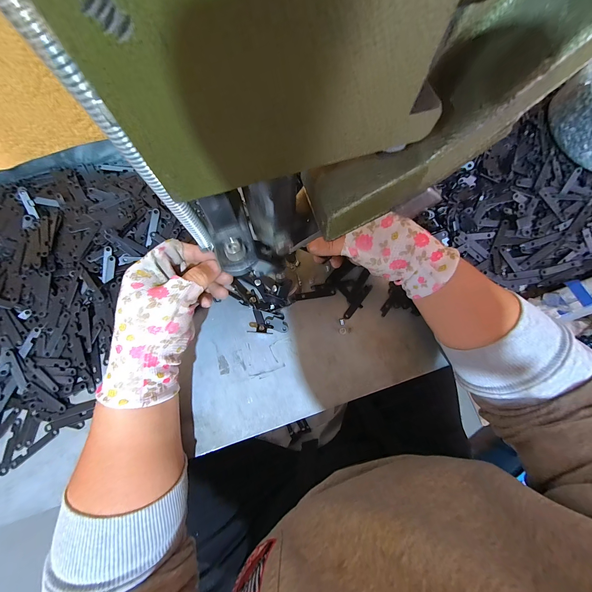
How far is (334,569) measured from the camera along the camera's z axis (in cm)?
21.2

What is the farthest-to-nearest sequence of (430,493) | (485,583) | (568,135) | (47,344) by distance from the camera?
(568,135), (47,344), (430,493), (485,583)

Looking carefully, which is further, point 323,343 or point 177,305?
point 323,343

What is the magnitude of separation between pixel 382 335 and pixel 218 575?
0.418m

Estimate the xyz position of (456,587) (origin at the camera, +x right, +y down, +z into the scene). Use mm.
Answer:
(100, 181, 159)

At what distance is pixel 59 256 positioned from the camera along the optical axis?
11.60 inches

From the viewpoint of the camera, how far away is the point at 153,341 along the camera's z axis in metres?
0.205

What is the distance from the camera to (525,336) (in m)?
0.223

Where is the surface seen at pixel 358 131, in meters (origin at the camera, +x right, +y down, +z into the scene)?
(0.020, -0.052, 0.081)

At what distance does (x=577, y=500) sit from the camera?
0.183m

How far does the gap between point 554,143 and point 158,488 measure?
0.587 metres

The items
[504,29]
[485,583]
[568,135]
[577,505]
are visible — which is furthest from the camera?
[568,135]

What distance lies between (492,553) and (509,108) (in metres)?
0.269

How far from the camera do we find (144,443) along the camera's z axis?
0.210 meters

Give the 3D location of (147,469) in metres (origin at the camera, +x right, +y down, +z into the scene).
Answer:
(-0.123, 0.144, 0.210)

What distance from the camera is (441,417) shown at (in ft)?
1.377

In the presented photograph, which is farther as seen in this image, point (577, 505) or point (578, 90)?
point (578, 90)

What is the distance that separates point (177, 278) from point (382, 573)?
0.923 ft

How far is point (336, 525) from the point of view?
0.761 ft

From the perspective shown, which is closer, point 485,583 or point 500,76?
point 500,76

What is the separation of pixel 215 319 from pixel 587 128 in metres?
0.494

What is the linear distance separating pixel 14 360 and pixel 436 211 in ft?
1.706

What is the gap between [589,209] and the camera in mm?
317
